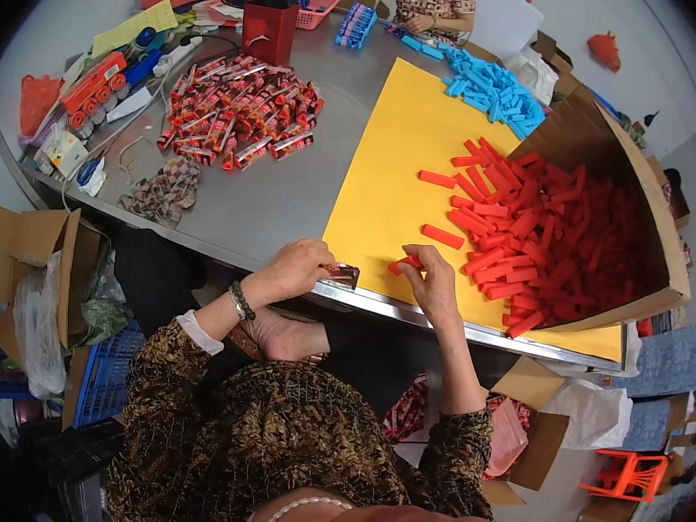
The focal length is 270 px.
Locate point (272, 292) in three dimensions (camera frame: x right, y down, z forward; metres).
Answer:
(-0.095, 0.039, 0.326)

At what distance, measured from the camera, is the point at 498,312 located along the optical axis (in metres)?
0.471

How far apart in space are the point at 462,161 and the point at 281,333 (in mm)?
559

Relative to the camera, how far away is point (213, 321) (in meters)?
0.299

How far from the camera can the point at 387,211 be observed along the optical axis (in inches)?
19.43

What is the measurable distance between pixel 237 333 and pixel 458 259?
488 mm

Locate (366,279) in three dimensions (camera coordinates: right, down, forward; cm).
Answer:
(3.0, 3.0, 44.5)

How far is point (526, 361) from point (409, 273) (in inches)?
25.13

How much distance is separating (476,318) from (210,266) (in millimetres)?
619

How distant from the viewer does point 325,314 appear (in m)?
0.536

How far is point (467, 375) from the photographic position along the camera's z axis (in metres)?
0.331

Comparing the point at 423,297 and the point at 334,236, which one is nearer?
the point at 423,297

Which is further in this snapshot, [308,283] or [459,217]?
[459,217]

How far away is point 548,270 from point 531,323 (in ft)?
0.441

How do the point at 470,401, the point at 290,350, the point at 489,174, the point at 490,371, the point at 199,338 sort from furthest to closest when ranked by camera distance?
the point at 490,371 → the point at 489,174 → the point at 290,350 → the point at 470,401 → the point at 199,338

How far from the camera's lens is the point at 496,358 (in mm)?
1218

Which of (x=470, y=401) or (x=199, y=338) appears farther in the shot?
(x=470, y=401)

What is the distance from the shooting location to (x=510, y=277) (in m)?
0.461

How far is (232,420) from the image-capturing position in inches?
10.10

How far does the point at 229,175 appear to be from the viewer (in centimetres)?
45.9

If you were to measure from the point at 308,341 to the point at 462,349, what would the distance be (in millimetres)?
297

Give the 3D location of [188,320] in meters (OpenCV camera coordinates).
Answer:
(-0.196, 0.072, 0.281)

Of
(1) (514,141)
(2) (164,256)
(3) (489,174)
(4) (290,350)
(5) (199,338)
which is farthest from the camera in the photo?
(1) (514,141)
